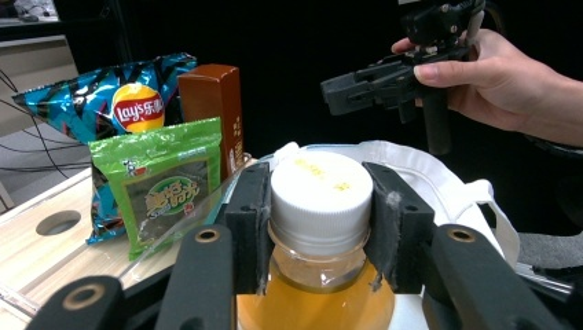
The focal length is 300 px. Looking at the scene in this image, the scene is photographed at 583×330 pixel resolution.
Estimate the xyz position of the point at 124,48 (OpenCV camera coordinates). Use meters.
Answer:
(-0.672, -0.468, 1.190)

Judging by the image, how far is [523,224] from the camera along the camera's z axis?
1.123 meters

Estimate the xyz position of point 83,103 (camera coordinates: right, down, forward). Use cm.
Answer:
(-19.6, -5.8, 27.8)

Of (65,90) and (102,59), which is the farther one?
(102,59)

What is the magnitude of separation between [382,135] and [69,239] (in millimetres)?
984

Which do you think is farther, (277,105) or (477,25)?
(277,105)

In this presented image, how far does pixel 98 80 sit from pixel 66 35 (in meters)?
0.974

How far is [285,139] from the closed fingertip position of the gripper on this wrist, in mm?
1149

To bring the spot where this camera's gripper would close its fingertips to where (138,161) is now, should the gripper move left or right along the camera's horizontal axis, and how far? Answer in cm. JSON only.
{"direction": "left", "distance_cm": 14.7}

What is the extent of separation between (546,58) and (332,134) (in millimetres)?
684

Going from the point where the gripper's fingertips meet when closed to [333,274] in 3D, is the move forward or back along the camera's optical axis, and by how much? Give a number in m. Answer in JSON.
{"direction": "back", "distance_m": 0.035}

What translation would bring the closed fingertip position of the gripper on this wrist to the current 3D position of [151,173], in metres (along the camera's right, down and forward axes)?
(-0.141, 0.001, 0.166)

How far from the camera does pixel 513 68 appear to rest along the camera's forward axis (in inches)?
9.43

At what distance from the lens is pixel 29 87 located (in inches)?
51.55

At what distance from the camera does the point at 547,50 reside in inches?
33.25

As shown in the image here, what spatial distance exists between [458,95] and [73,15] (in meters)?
1.303

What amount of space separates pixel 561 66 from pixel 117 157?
1.137 m

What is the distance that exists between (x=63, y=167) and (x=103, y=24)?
97.1 cm

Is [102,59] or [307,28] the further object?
[102,59]

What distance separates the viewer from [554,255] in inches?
43.89

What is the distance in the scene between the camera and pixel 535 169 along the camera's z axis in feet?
3.269

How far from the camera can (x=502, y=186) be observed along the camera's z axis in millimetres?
1062

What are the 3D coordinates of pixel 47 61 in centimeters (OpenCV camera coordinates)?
(-111.8, -47.7, 135.5)

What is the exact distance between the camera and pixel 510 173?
1028 mm

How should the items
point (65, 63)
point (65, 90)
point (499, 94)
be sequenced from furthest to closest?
point (65, 63) > point (65, 90) > point (499, 94)

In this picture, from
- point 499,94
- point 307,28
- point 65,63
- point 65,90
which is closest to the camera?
point 499,94

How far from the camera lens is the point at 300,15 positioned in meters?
1.009
